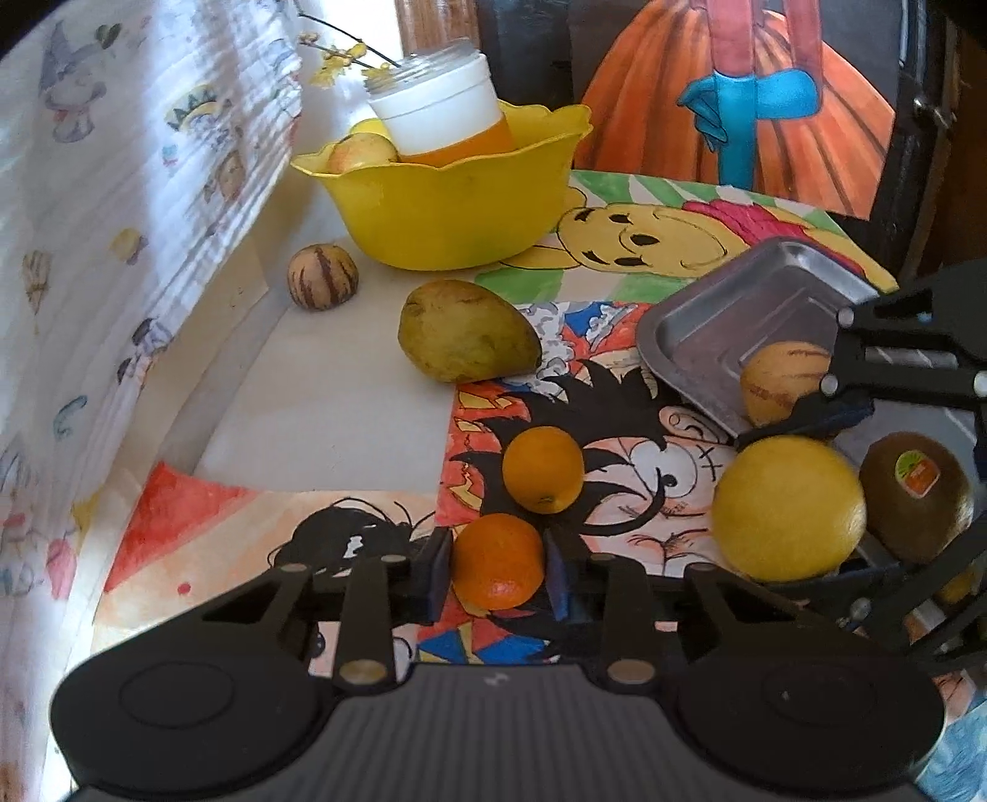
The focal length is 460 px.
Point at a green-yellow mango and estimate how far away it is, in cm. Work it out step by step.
Position in the image: (466, 330)
Edge pixels: (398, 338), (528, 322)
Apparent span = √((528 − 398)² + (338 − 322)²) = 131 px
Actual span ≈ 6.5 cm
Distance from the camera = focal length × actual span ÷ apparent span = 460 × 6.5 ÷ 131 = 22.8 cm
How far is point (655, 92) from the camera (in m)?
0.50
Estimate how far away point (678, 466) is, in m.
0.20
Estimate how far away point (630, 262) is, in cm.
31.3
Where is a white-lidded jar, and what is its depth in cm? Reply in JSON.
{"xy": [438, 105], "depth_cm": 22.7}
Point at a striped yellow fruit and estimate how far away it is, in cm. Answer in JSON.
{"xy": [784, 380], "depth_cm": 16.5}
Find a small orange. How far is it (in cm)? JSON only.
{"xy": [497, 559], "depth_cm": 14.0}
